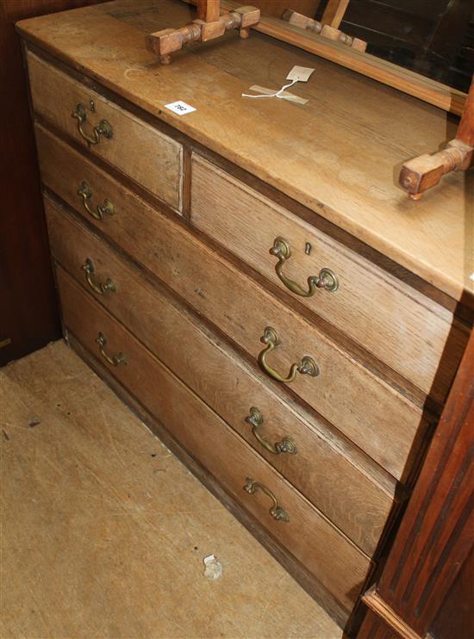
[request] At what distance from the camera does the drawer front at (248, 313) appear (feet)? Return JSON.
[reply] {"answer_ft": 5.1}
[request] How far away does the white string on tag sit from the point where this was shot (feet)? Return JSON.
[reply] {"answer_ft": 5.1}
[request] Can you tell how far the wooden furniture leg at (322, 29) is from the camera (feet)? Return JSON.
[reply] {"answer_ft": 5.7}
[request] Does the brass drop handle pull at (313, 280) lie beyond 6 feet of the camera? Return JSON.
[reply] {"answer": false}
[request] From where this photo was taken, how far away is the surface at (53, 466) (feet)? Return JSON.
[reply] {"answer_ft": 6.6}
